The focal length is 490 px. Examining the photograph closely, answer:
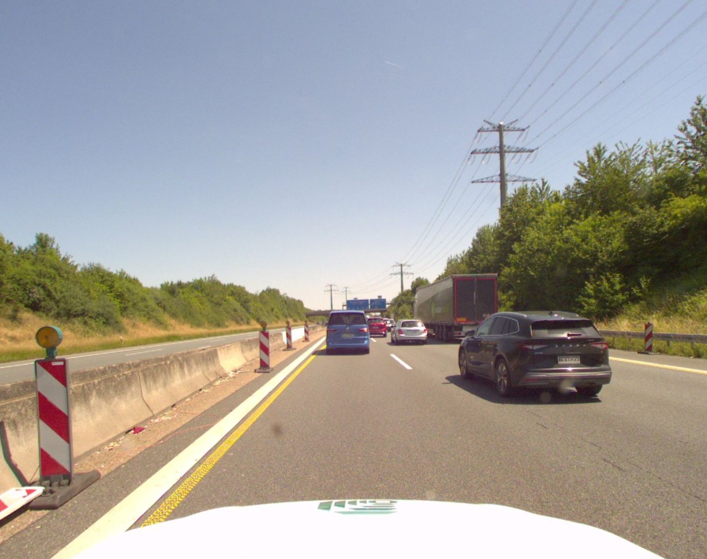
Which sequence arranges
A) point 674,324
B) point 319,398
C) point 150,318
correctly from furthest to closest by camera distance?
point 150,318 > point 674,324 > point 319,398

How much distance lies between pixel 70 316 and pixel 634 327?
1824 inches

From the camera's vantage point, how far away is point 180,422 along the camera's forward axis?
23.5ft

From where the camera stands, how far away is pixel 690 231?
1158 inches

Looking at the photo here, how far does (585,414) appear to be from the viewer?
23.8ft

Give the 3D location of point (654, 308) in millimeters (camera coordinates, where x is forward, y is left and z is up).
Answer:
(26608, -16319, -1598)

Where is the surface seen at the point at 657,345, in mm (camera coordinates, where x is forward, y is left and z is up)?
(19700, -12283, -2682)

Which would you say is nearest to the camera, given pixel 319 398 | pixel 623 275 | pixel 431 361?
pixel 319 398

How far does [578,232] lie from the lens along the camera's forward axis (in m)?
34.5

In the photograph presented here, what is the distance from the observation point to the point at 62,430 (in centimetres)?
437

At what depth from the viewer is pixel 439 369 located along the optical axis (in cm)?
1423

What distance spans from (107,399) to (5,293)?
44.3m

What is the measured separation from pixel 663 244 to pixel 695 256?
6.74ft

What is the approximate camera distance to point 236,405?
8.64 metres

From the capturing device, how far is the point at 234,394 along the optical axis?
989 centimetres

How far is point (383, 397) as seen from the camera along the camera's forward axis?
9261mm

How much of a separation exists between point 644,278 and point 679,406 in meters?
24.4

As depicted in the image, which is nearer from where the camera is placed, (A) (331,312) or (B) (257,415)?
(B) (257,415)

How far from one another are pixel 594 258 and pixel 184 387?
99.2 ft

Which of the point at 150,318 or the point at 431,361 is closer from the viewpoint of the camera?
the point at 431,361

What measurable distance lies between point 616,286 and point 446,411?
86.4ft

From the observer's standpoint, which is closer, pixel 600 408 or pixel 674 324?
pixel 600 408

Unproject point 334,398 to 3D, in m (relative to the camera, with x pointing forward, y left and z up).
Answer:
(9.23, 0.37, -2.26)
